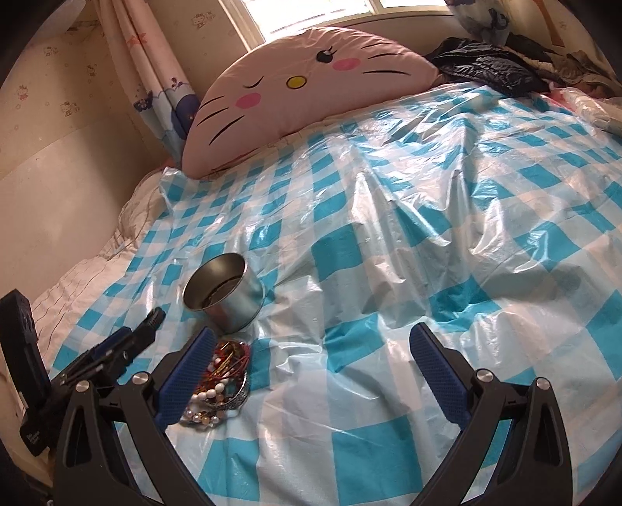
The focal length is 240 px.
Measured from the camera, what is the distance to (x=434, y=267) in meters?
0.205

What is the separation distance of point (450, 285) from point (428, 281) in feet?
0.071

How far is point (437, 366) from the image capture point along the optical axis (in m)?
0.079

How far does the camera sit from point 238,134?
79.3cm

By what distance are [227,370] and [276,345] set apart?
0.186 feet

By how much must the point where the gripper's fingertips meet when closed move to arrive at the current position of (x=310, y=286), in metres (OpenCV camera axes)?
(-0.003, -0.009, 0.130)

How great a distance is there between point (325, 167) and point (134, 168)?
1082 mm

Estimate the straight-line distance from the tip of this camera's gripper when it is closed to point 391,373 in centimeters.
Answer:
6.3

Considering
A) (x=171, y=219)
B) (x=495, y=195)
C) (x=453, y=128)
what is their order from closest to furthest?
(x=495, y=195) → (x=453, y=128) → (x=171, y=219)

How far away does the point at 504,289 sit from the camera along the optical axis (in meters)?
0.152

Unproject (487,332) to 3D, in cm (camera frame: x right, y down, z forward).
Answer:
(13.1, 5.3, 13.7)

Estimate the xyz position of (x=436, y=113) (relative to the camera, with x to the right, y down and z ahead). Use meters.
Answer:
(0.312, -0.372, 0.457)

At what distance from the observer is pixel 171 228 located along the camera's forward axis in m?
0.617

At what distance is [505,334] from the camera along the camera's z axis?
126mm

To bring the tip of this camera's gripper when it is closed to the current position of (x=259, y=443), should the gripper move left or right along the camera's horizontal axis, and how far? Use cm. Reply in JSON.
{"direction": "left", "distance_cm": 4.0}

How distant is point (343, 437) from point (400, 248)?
0.179 meters

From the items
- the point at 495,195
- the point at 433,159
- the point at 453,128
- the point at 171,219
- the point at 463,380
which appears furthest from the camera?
the point at 171,219

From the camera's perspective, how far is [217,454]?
0.435ft

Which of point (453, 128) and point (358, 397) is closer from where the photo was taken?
point (358, 397)

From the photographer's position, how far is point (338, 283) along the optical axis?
0.241 meters

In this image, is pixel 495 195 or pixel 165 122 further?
pixel 165 122

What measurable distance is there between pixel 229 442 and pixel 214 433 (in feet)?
0.078

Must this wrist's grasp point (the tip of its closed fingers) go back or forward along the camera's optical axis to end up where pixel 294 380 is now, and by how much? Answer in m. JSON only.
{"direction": "forward", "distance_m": 0.050}

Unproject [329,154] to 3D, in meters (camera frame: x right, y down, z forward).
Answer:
(0.041, -0.260, 0.543)

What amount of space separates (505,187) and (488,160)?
8.9 centimetres

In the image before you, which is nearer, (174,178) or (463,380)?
(463,380)

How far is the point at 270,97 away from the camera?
724 mm
